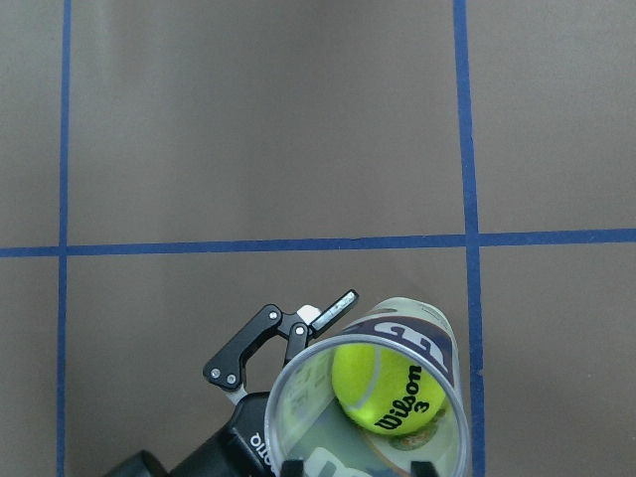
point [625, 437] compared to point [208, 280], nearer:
point [625, 437]
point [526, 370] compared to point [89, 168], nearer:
point [526, 370]
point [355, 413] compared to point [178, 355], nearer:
point [355, 413]
